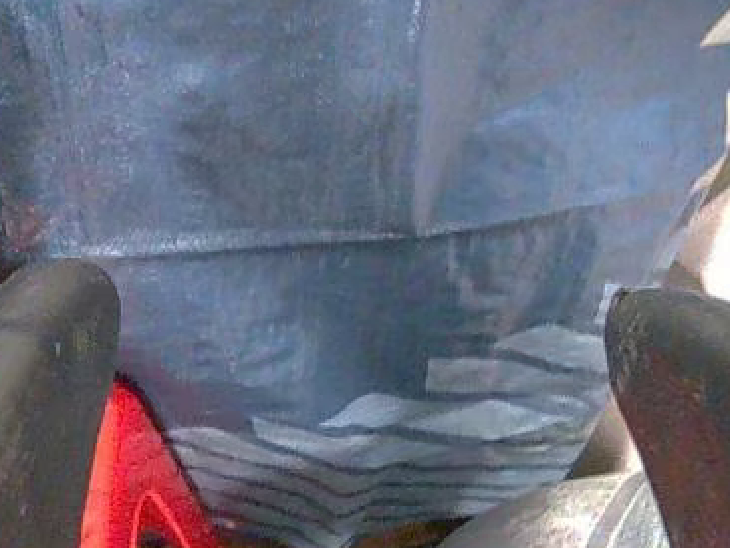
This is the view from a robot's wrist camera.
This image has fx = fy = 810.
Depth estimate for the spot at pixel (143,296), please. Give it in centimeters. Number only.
45.5

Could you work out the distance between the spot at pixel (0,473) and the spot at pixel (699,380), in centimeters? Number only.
6.7

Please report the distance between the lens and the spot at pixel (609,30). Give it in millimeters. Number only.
389

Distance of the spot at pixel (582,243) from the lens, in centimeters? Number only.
48.6

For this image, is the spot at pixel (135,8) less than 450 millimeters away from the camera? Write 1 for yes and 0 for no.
1

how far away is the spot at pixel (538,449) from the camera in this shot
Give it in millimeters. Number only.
647

